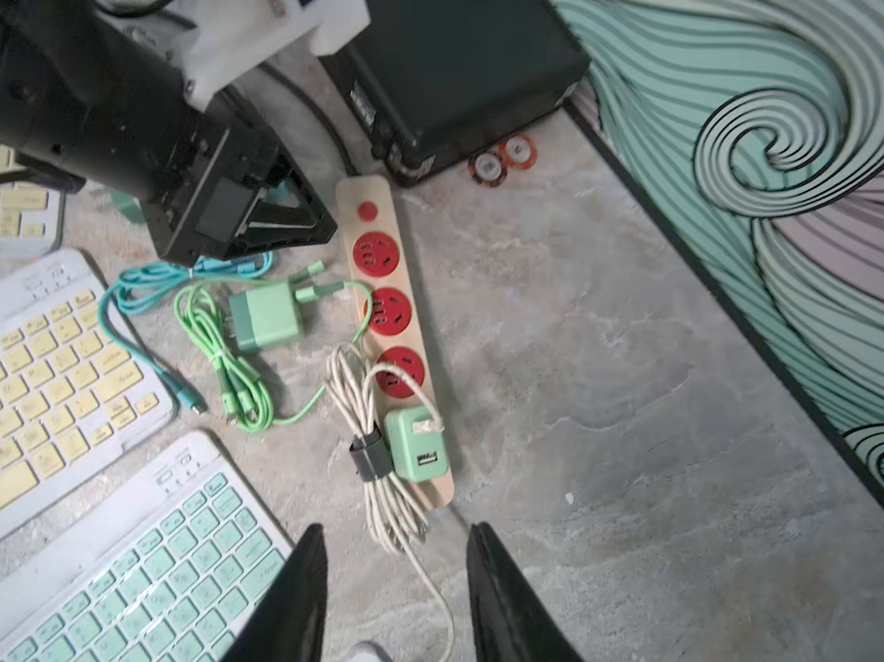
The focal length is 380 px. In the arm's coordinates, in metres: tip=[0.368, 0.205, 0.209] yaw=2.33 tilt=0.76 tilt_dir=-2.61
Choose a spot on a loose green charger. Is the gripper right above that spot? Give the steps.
Loose green charger: pixel (268, 317)
Going straight down, the gripper lands at: (335, 478)
Offset right in the image: about -0.056 m
Offset up in the image: about 0.108 m
Image right, in the arm's axes = (cos(yaw), sin(yaw)) = (cos(2.33), sin(2.33)) = (-0.688, 0.725)
Image up, in the arm's axes = (-sin(yaw), cos(yaw)) = (-0.725, -0.688)
Move = offset right * image right + offset up * image up = -0.056 * (-0.688, 0.725) + 0.108 * (-0.725, -0.688) = (-0.040, -0.115) m
Goal = tip + move = (0.368, 0.205) + (-0.040, -0.115) = (0.328, 0.090) m
Length of the move = sqrt((-0.040)^2 + (-0.115)^2) = 0.122 m
Lined up (within 0.02 m)? 0.122 >= 0.02, so no
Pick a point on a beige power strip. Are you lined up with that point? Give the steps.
Beige power strip: pixel (380, 191)
Going straight down, the gripper lands at: (335, 478)
Offset right in the image: about 0.027 m
Offset up in the image: about 0.216 m
Image right, in the arm's axes = (cos(yaw), sin(yaw)) = (cos(2.33), sin(2.33)) = (-0.688, 0.725)
Image up, in the arm's axes = (-sin(yaw), cos(yaw)) = (-0.725, -0.688)
Move = offset right * image right + offset up * image up = 0.027 * (-0.688, 0.725) + 0.216 * (-0.725, -0.688) = (-0.175, -0.129) m
Goal = tip + move = (0.368, 0.205) + (-0.175, -0.129) = (0.193, 0.076) m
Length of the move = sqrt((-0.175)^2 + (-0.129)^2) = 0.217 m
Lined up (within 0.02 m)? 0.217 >= 0.02, so no
